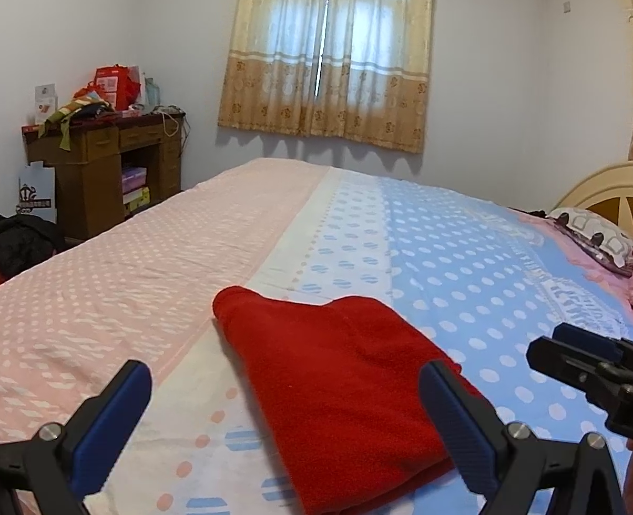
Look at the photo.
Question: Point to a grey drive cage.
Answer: This image doesn't seem to have a grey drive cage in it.

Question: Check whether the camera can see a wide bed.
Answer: yes

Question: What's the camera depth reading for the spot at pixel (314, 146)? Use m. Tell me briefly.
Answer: Its depth is about 2.32 m.

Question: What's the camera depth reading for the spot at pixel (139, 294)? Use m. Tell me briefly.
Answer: The camera is 0.37 m from the spot at pixel (139, 294).

